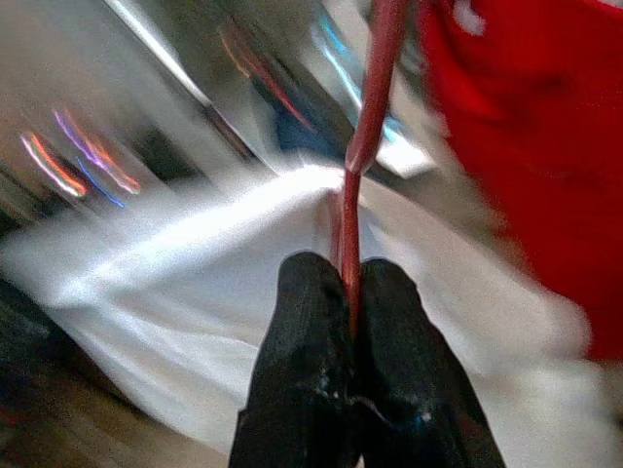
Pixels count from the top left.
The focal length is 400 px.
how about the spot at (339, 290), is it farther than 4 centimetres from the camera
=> Yes.
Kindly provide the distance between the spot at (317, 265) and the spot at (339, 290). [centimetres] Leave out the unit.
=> 0.6
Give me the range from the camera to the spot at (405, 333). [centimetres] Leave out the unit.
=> 6.5
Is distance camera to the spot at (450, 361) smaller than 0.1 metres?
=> Yes.
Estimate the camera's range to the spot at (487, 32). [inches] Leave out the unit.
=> 14.4
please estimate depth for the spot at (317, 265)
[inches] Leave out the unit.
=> 3.0
